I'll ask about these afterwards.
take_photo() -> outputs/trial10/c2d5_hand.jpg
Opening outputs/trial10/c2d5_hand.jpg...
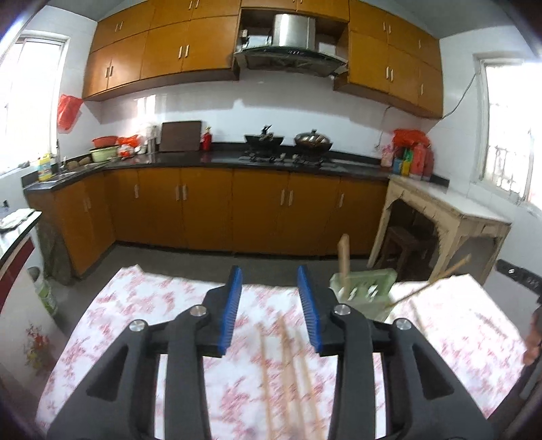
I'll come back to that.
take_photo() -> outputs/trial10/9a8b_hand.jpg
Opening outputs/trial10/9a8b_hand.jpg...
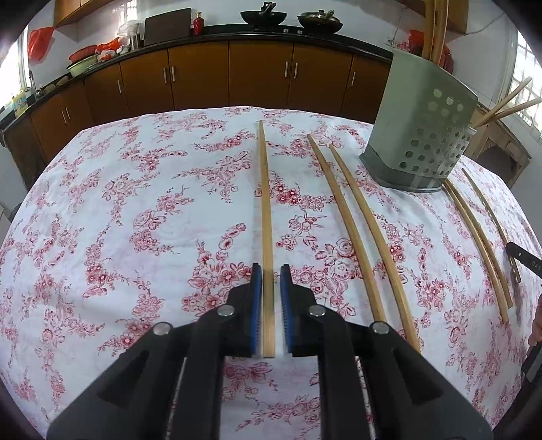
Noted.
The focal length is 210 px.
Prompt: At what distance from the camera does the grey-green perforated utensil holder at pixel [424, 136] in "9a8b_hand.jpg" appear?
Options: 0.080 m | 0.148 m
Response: 0.148 m

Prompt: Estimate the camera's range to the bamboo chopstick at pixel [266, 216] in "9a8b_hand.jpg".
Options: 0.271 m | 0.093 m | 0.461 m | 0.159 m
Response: 0.159 m

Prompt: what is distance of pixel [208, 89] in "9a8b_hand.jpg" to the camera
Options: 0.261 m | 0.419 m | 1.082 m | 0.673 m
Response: 1.082 m

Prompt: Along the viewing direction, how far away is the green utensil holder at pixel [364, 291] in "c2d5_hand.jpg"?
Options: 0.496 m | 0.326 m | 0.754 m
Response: 0.326 m

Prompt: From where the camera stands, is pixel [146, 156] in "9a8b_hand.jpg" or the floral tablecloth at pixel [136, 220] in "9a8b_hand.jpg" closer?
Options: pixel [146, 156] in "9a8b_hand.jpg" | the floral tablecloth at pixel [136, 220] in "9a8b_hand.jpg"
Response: the floral tablecloth at pixel [136, 220] in "9a8b_hand.jpg"

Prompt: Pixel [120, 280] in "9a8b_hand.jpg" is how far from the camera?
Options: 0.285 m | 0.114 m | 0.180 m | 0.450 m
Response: 0.114 m

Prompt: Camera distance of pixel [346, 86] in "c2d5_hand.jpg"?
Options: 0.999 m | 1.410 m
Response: 1.410 m

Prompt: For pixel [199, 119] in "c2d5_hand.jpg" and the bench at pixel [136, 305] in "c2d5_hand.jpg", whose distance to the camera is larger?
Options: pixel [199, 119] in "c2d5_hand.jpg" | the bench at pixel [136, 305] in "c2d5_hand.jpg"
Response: pixel [199, 119] in "c2d5_hand.jpg"

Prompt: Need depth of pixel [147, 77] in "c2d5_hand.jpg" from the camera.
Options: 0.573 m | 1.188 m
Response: 1.188 m

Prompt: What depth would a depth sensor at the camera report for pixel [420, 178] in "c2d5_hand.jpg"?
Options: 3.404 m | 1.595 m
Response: 1.595 m

